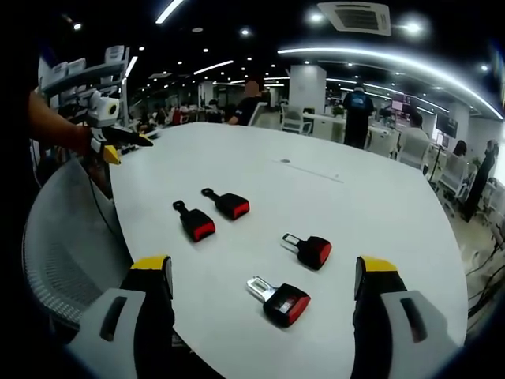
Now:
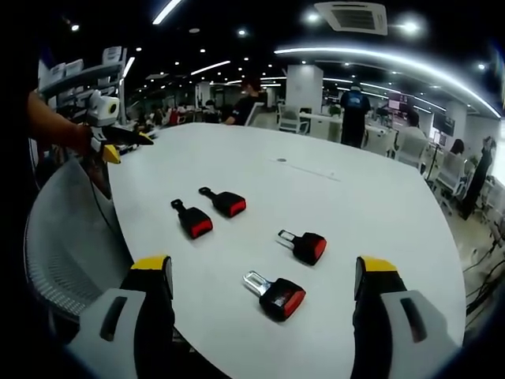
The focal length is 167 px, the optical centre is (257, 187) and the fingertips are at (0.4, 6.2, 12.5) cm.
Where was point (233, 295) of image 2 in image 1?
[235, 299]
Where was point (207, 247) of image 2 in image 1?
[210, 250]
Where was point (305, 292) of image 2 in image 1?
[310, 298]
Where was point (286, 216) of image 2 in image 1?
[289, 218]
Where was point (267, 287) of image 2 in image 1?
[271, 293]
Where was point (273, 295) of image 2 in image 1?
[277, 301]
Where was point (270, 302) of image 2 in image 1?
[274, 308]
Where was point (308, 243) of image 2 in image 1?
[313, 247]
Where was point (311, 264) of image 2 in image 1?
[316, 269]
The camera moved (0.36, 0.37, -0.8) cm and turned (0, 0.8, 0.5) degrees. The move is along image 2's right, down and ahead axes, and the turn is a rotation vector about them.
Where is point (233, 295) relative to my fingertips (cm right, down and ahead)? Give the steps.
Match in image 1: (235, 299)
Lens distortion: too large to triangulate
Depth ≈ 20.0 cm
Right of the camera ≈ -3.4 cm
Down from the camera ≈ 15.4 cm
From the fingertips = (right, down, depth) - fingertips = (-3.4, 15.4, 20.0) - (0.4, 6.2, 12.5) = (-3.8, 9.2, 7.5) cm
If I closed now, would that point be between the fingertips? no
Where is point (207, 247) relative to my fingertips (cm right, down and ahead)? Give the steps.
Match in image 1: (210, 250)
Lens distortion: small
Corrected for the turn = (210, 250) rotated by (0, -0.8, -0.5) degrees = (208, 251)
Disparity in y = 251 - 247 = 4 px, too small to triangulate
Depth ≈ 28.3 cm
Right of the camera ≈ -9.0 cm
Down from the camera ≈ 10.9 cm
From the fingertips = (right, down, depth) - fingertips = (-9.0, 10.9, 28.3) - (0.4, 6.2, 12.5) = (-9.4, 4.7, 15.8) cm
If I closed now, would that point be between the fingertips? no
